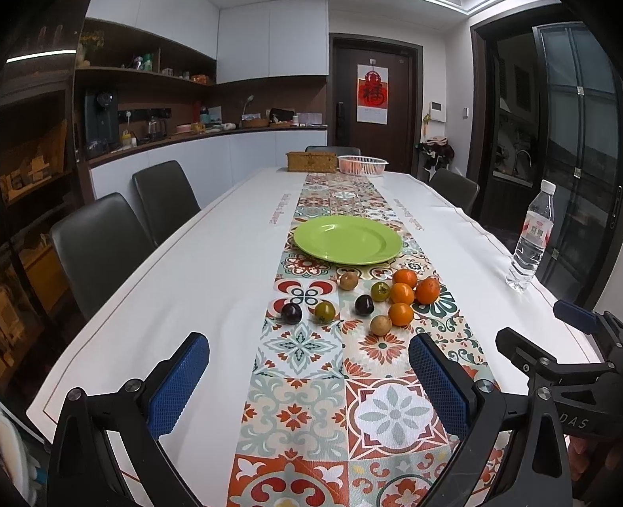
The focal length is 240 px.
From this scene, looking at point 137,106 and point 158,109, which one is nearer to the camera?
point 137,106

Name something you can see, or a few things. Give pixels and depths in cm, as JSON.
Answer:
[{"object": "fruits", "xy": [402, 294], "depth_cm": 31.9}, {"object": "green plate", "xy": [347, 240], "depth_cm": 50.6}, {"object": "patterned runner", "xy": [312, 393], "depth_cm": 21.6}]

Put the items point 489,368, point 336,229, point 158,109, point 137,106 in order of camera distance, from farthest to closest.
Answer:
point 158,109, point 137,106, point 336,229, point 489,368

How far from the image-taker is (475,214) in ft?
6.13

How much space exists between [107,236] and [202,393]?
2.462 feet

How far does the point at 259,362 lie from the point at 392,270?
277 mm

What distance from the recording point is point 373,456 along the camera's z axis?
152 mm

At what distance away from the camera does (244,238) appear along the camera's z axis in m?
0.53

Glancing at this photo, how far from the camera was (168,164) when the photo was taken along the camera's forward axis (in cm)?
105.9

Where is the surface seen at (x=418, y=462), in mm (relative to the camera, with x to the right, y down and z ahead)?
(97, 183, 140)

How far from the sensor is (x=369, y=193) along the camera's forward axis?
0.88 metres

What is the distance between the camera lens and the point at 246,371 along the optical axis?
236 millimetres

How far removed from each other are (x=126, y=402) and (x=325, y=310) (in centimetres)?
26.1

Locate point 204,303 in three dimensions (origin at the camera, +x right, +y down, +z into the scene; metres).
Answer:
(-0.159, 0.073, 0.331)

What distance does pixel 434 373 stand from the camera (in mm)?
78

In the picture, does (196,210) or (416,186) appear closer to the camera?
(416,186)

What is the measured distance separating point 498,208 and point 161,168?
2.73 meters

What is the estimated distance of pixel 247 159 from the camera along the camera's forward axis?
2.09 m
